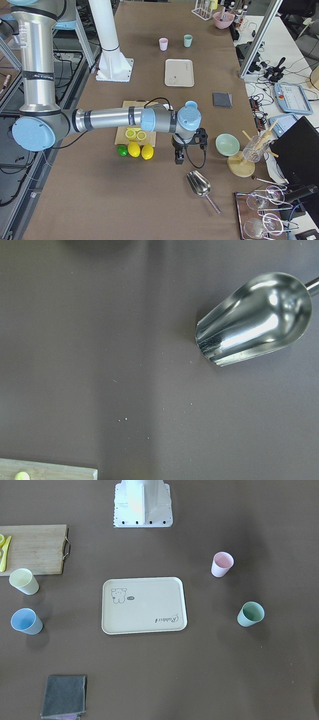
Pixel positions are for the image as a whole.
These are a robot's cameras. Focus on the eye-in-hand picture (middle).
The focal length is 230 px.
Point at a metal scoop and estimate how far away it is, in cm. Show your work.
Location: (255, 320)
Edge pixels: (243, 285), (280, 349)
Size in the image = √((280 - 243)² + (349 - 285)²) = 74 px
True size ≈ 9.9 cm
Depth = focal length · true size / size in the image = 230 · 9.9 / 74 = 30.8 cm
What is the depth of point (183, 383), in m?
0.346
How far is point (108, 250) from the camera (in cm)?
34.1
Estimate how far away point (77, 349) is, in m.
0.354
